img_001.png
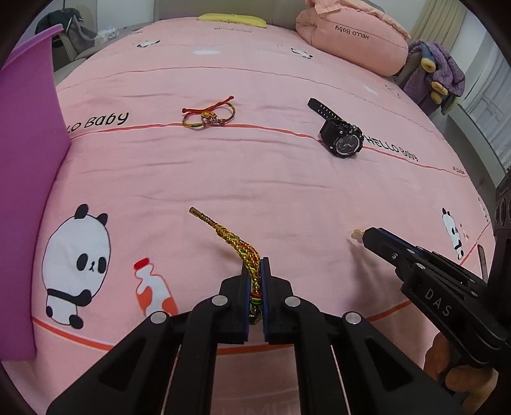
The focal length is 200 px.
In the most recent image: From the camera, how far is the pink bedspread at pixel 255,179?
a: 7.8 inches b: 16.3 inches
a
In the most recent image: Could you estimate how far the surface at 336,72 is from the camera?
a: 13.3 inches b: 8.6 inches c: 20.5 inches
c
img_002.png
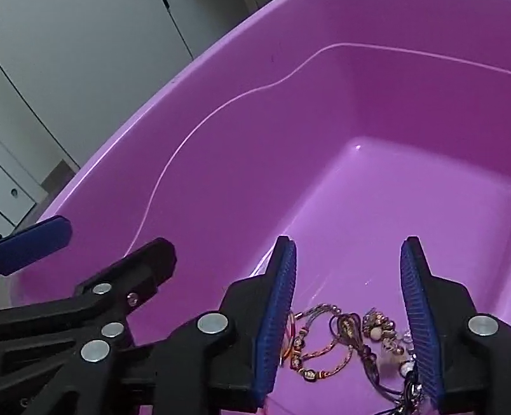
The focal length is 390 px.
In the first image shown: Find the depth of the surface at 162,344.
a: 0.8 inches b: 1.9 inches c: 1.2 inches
b
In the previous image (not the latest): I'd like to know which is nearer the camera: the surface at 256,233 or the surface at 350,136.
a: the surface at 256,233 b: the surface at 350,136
a
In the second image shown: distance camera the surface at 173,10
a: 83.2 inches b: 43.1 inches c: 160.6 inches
b
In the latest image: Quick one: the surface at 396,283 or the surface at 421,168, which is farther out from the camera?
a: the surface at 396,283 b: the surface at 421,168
b
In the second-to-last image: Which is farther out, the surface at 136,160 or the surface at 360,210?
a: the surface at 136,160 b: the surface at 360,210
b
